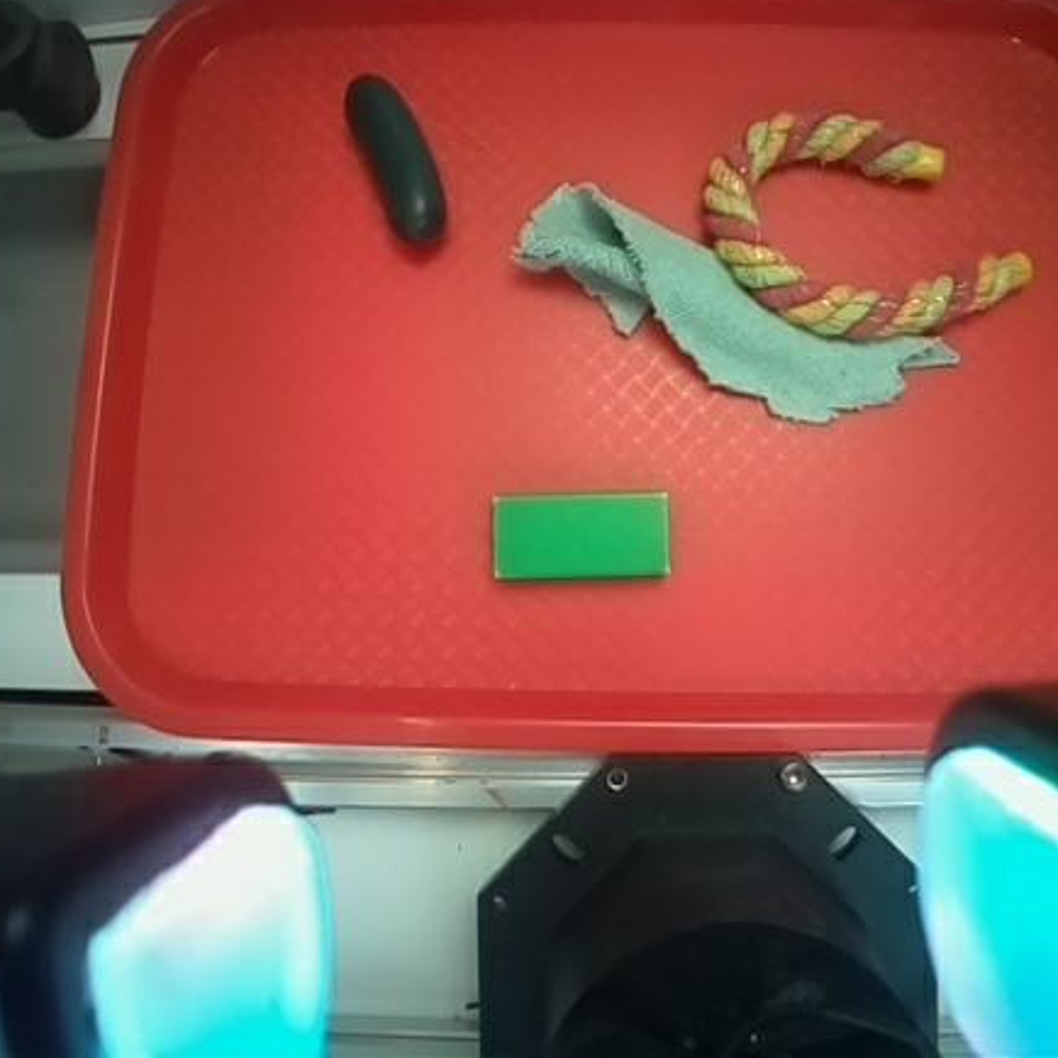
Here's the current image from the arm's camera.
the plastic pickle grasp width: 2.2 cm
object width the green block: 2.9 cm
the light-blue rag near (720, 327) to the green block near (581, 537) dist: 8.8 cm
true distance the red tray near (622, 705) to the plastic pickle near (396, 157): 21.0 cm
